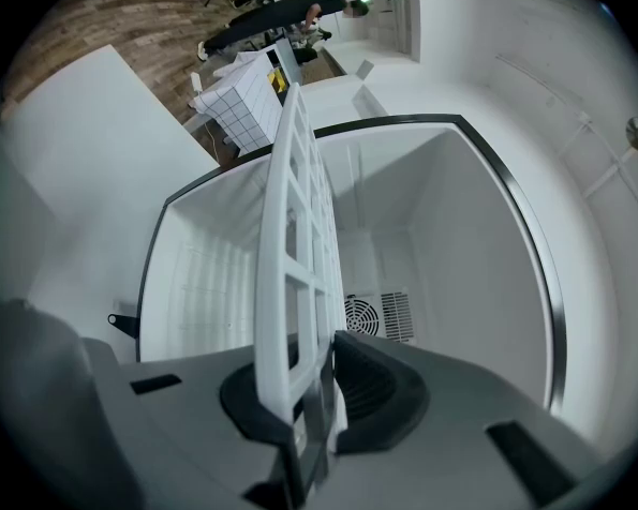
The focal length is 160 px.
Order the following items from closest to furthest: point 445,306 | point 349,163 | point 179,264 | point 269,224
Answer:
point 269,224 < point 349,163 < point 445,306 < point 179,264

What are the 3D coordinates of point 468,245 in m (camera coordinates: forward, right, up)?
(0.135, 0.160, 0.009)

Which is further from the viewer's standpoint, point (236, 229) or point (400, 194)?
point (236, 229)

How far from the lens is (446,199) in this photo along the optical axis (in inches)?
6.32

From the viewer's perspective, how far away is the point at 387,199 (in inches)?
8.99

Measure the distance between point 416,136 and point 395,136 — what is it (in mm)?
24

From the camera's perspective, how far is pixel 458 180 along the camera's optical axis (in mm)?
130

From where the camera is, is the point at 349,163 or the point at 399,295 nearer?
the point at 349,163

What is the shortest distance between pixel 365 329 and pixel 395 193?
0.227m

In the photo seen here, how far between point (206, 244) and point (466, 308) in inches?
16.25

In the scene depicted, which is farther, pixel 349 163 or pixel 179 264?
pixel 179 264

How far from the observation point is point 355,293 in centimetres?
28.9

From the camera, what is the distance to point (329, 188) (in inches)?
8.06

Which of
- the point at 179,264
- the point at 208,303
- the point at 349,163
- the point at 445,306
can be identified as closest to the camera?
the point at 349,163

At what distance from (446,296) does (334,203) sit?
215 millimetres

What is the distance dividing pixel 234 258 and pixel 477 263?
41.0 cm

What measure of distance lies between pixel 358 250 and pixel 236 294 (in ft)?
0.913

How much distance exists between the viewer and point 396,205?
0.788 feet

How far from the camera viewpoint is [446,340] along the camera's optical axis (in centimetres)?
18.2

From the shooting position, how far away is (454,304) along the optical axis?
168mm

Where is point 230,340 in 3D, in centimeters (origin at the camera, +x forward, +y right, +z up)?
(29.2, -18.5, -17.6)

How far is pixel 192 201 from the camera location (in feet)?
0.680

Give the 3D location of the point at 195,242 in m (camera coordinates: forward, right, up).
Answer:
(0.252, -0.220, 0.021)
